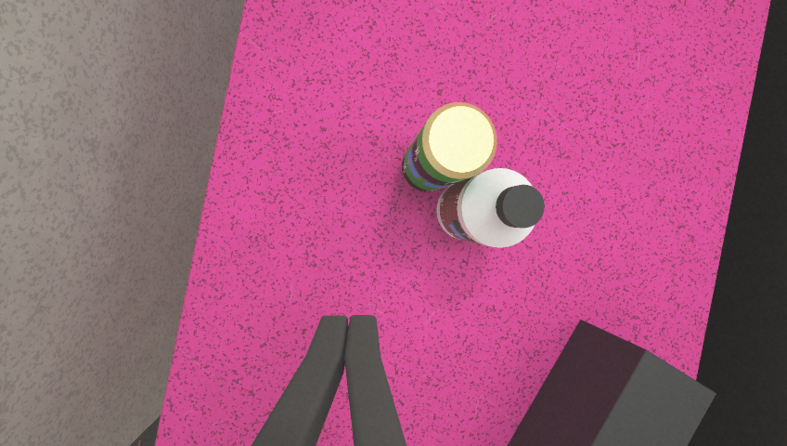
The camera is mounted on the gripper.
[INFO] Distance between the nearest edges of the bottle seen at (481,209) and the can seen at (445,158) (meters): 0.004 metres
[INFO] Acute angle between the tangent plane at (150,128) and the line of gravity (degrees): 0°
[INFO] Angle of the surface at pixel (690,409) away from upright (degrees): 90°
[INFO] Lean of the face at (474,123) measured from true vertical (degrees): 90°
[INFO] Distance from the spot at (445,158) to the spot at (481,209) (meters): 0.053 metres
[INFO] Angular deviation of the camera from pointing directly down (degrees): 5°
